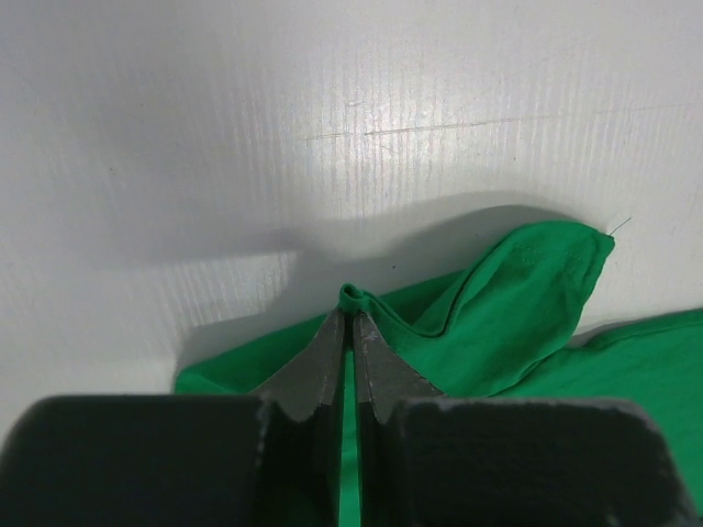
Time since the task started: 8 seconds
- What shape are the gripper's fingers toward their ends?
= Tapered to a narrow tip
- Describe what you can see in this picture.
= A dark two-fingered gripper reaches in from the bottom of the view over a piece of green fabric. The fabric lies folded and rumpled on a pale, slightly glossy surface with a thin scratch-like line across it. Soft shadows fall on the surface beside the fabric.
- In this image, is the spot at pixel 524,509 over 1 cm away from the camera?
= Yes.
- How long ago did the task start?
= The task started 8 seconds ago.
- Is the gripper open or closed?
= The gripper is closed, or very nearly so, with its fingertips together.
